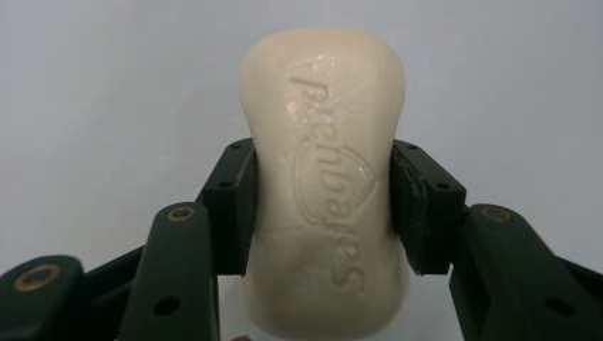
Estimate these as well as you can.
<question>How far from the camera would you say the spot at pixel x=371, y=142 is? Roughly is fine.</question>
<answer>3 inches.</answer>
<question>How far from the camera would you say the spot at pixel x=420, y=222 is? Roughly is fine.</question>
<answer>3 inches.</answer>
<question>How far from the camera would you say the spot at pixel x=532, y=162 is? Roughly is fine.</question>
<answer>6 inches.</answer>
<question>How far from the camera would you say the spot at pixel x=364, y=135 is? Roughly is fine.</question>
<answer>3 inches.</answer>
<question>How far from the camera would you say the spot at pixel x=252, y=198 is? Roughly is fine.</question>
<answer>3 inches.</answer>
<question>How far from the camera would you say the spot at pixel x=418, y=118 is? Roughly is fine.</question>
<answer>6 inches.</answer>
